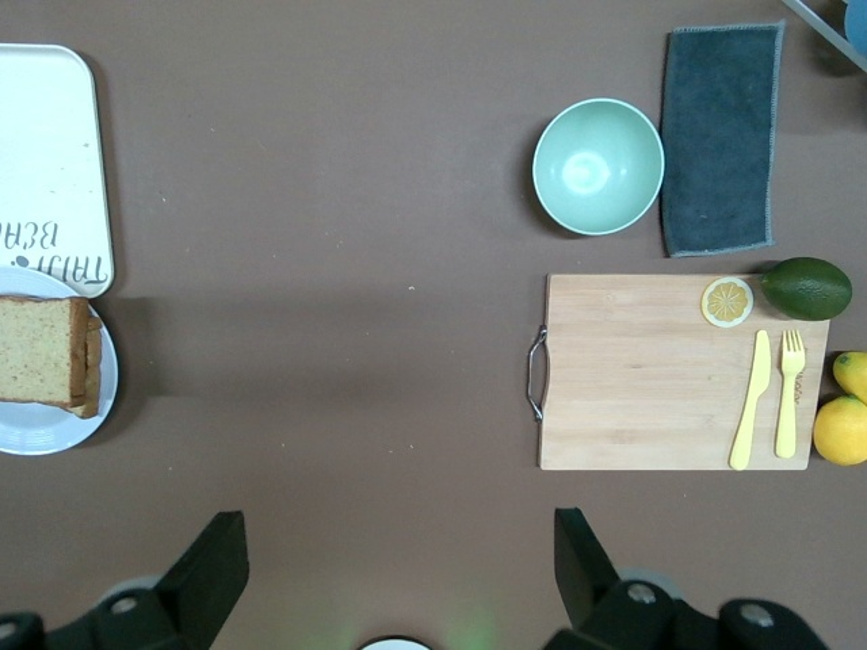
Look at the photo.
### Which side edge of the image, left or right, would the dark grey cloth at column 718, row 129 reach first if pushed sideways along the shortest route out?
Right

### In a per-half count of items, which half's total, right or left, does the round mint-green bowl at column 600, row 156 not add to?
Left

